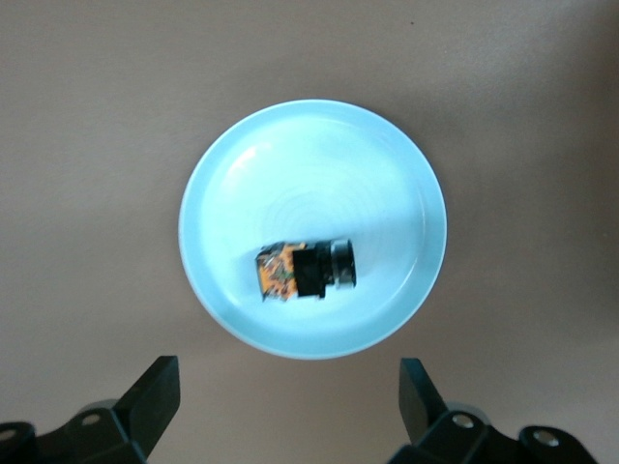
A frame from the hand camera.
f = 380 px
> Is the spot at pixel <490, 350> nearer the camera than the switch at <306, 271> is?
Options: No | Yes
No
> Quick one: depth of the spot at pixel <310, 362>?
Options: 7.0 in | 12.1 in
12.1 in
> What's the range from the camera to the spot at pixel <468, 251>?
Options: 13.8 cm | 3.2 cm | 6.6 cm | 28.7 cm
28.7 cm
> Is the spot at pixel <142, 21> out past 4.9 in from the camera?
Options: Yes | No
Yes
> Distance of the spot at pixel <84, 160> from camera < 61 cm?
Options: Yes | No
Yes
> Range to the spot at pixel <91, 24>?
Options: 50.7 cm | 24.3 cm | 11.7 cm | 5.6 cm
24.3 cm
